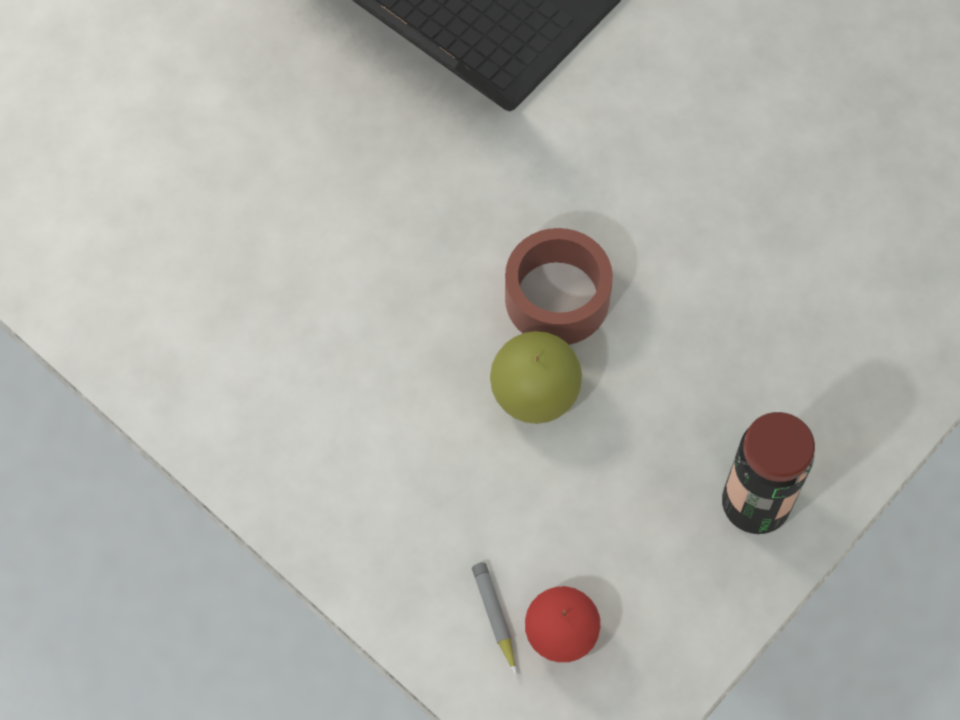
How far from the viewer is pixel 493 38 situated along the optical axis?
175.4 cm

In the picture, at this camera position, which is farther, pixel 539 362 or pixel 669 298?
pixel 669 298

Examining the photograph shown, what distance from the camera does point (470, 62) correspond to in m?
1.743

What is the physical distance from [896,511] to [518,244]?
39.00 inches

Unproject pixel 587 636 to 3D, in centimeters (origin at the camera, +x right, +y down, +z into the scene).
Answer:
(9.1, 23.3, 146.5)

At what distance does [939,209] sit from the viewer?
5.527 feet

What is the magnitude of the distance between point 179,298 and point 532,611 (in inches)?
18.23

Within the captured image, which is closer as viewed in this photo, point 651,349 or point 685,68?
point 651,349

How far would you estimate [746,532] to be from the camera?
1.553 metres

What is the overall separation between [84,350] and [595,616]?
0.544m

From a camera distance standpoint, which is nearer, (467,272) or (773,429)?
(773,429)

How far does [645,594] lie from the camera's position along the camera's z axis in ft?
5.022

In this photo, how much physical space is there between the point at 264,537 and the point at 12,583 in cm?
92.8

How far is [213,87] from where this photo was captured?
5.737 ft

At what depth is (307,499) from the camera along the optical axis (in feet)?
5.150

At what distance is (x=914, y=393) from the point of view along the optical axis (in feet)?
5.270

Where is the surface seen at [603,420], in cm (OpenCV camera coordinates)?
(11.4, 5.6, 159.8)
